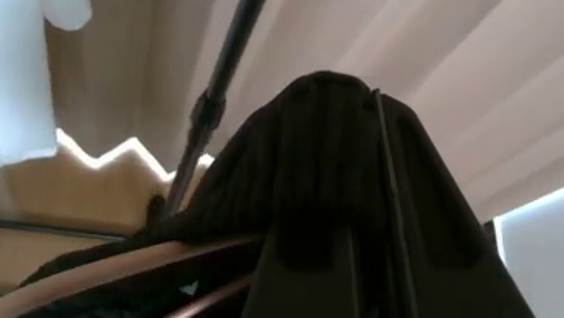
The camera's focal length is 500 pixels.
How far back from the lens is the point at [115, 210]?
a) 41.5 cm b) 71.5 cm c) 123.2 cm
c
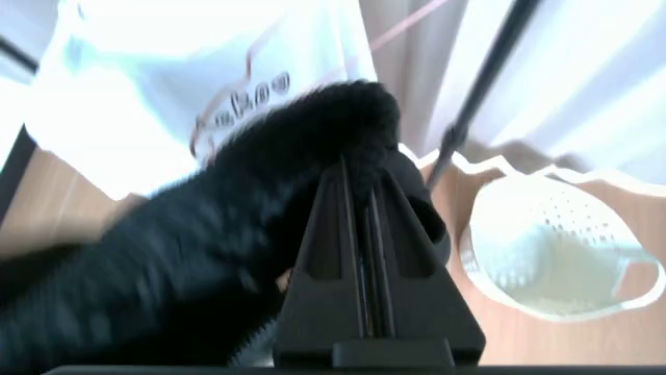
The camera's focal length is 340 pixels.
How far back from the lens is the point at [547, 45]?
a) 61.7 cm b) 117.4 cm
a
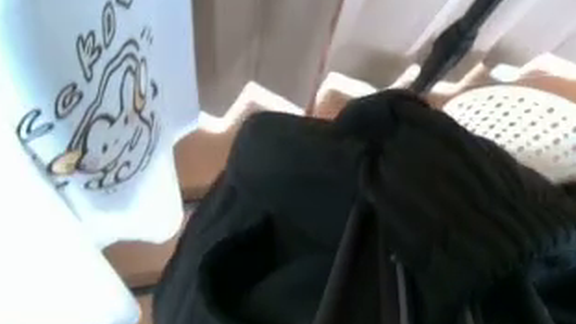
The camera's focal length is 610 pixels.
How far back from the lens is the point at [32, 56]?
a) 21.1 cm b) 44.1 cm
b
